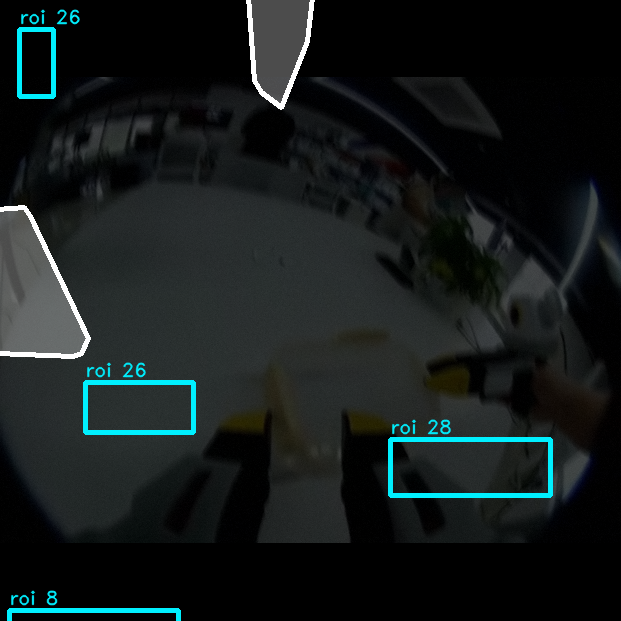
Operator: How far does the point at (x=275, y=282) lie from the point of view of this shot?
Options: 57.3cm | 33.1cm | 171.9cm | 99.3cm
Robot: 33.1cm
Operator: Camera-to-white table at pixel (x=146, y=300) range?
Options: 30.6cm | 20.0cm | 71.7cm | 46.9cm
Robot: 20.0cm
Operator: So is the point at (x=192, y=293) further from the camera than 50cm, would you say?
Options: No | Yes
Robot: No
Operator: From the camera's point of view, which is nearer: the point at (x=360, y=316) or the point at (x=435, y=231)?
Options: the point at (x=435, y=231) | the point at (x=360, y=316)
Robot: the point at (x=360, y=316)
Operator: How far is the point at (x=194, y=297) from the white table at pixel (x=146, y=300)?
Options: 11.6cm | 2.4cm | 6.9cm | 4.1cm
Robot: 6.9cm
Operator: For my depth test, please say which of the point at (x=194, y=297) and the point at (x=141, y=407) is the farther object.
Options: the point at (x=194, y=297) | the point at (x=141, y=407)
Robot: the point at (x=194, y=297)
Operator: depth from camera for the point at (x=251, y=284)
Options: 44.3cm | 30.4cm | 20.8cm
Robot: 30.4cm
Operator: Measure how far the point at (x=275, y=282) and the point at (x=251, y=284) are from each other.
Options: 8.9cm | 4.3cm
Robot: 4.3cm
